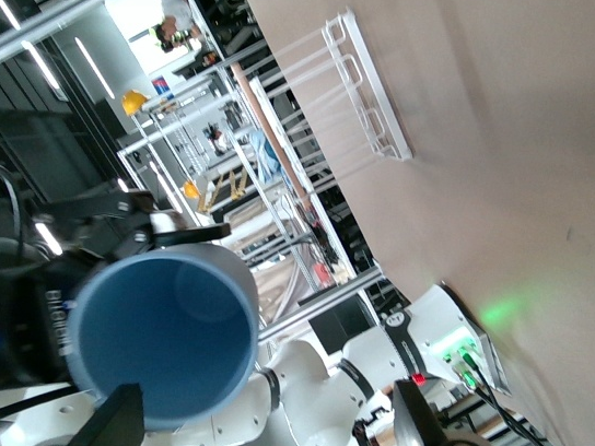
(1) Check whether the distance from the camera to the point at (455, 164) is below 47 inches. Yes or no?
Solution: yes
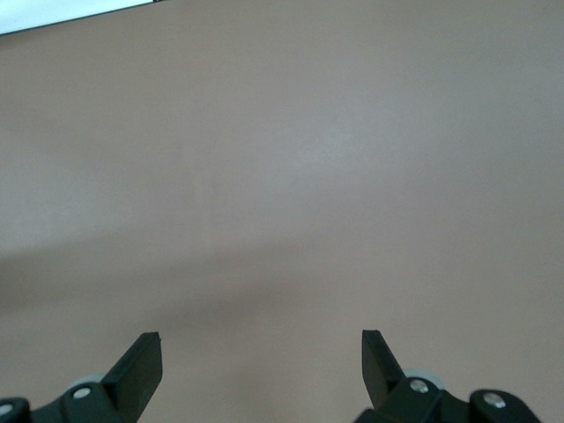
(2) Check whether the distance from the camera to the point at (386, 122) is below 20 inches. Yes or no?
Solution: no
